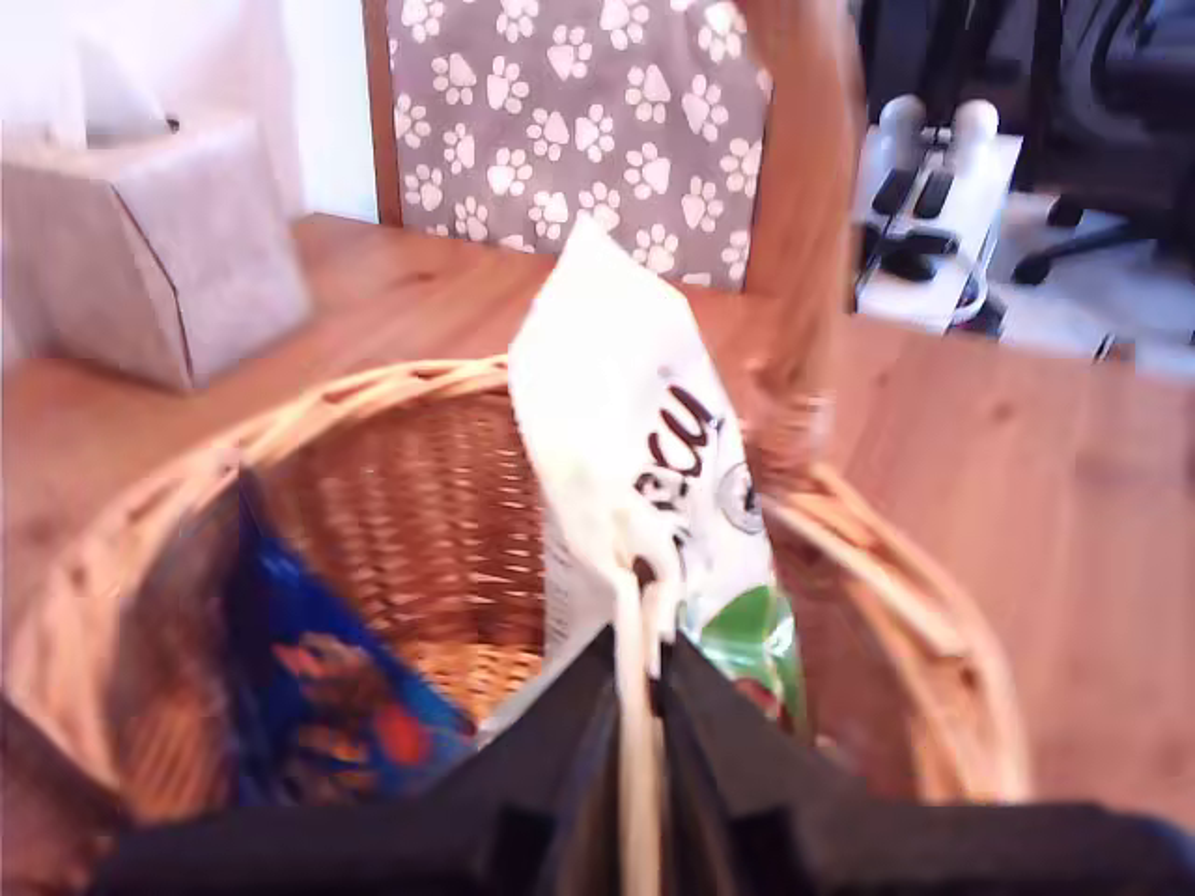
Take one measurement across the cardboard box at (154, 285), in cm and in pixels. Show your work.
Physical size ≈ 12.7 cm
Opposite edges: (131, 143), (172, 388)
Apparent size = √((172 - 131)² + (388 - 143)²) = 248 px
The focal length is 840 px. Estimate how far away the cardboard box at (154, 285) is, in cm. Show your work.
Distance from the camera = focal length · physical size / apparent size = 840 · 12.7 / 248 = 43.0 cm
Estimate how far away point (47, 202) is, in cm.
42.1
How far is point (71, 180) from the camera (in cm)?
40.3
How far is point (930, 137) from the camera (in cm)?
190.1
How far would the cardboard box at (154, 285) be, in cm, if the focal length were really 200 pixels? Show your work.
Distance from the camera = focal length · physical size / apparent size = 200 · 12.7 / 248 = 10.2 cm
